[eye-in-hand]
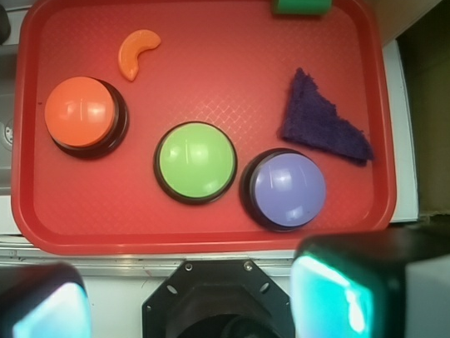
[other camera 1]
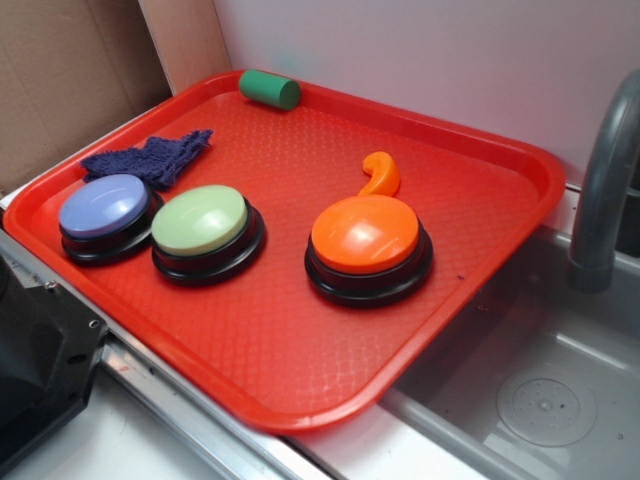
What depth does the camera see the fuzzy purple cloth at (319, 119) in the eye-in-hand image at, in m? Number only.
0.284
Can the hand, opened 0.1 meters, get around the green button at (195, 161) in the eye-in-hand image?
yes
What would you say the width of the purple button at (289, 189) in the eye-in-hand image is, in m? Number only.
0.081
